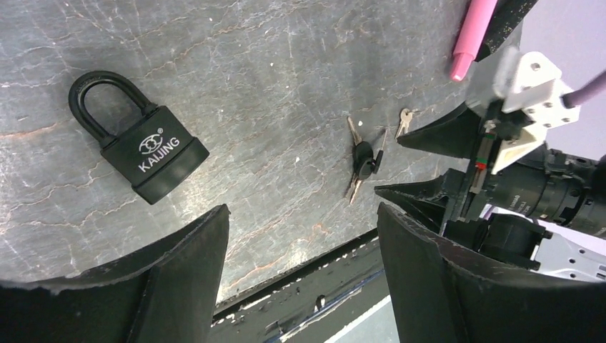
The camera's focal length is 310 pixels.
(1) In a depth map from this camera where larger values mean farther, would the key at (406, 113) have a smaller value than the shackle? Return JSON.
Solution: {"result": "no"}
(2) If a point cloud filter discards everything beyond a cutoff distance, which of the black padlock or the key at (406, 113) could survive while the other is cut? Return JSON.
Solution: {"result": "the black padlock"}
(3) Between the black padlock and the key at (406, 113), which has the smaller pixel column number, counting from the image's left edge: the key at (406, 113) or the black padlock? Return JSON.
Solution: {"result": "the black padlock"}
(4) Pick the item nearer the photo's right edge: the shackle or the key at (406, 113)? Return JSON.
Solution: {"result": "the key"}
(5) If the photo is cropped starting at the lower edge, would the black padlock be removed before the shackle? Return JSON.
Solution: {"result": "yes"}
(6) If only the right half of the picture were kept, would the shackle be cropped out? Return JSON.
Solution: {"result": "yes"}
